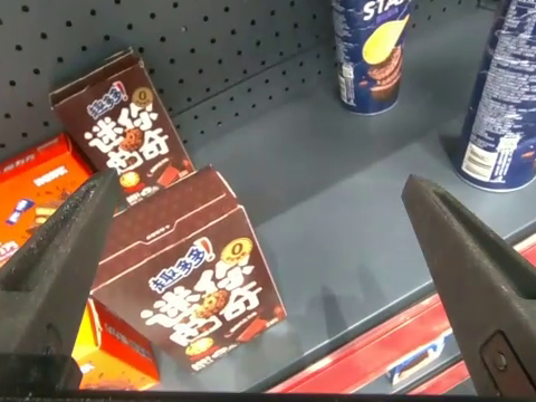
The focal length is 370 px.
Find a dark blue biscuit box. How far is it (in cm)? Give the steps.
Pixel: (370, 21)
Opposite edges: (337, 56), (402, 56)
Apparent span = 402 - 337 = 65 px
Physical span ≈ 6.7 cm
Depth = focal length × physical span / apparent span = 370 × 6.7 / 65 = 38.1 cm
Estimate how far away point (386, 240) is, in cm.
33.0
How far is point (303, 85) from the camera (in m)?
0.483
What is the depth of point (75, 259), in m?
0.088
